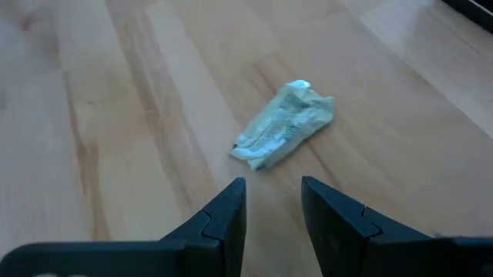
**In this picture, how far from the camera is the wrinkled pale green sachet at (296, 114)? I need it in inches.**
5.1 inches

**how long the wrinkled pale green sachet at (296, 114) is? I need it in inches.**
2.1 inches

